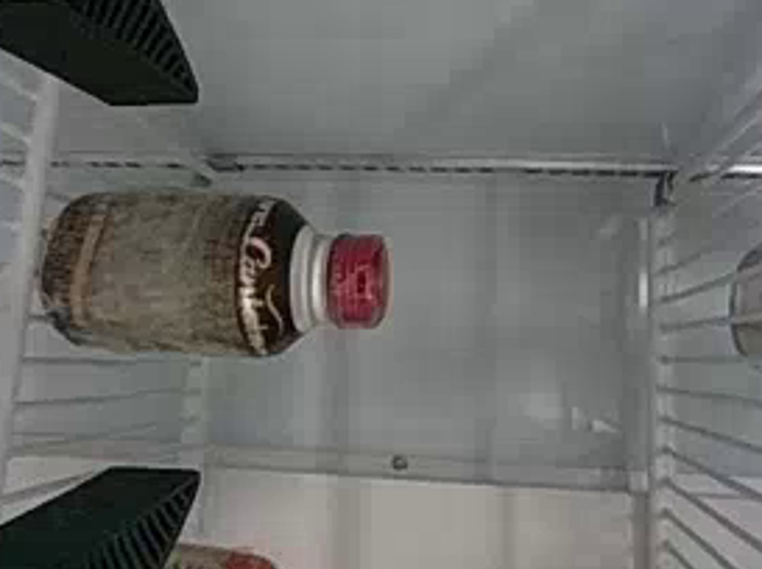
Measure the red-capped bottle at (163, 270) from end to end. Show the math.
Actual size ≈ 13.0 cm
Endpoints: (43, 266), (386, 280)
Apparent size = sqrt((386 - 43)^2 + (280 - 266)^2) = 343 px
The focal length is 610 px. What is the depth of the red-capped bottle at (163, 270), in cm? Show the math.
Distance = focal length * actual size / apparent size = 610 * 13.0 / 343 = 23.1 cm
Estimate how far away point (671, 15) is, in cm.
20.5
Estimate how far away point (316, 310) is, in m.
0.235
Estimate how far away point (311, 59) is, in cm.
24.8
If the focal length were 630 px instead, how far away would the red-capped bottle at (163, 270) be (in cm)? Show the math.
Distance = focal length * actual size / apparent size = 630 * 13.0 / 343 = 23.9 cm
